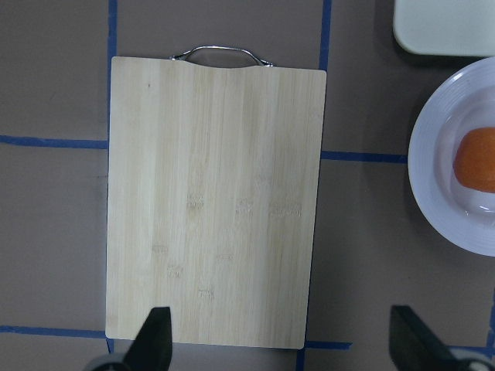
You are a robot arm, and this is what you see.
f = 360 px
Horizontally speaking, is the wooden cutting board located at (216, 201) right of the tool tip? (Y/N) N
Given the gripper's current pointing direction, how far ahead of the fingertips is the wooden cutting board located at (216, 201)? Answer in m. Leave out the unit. 0.262
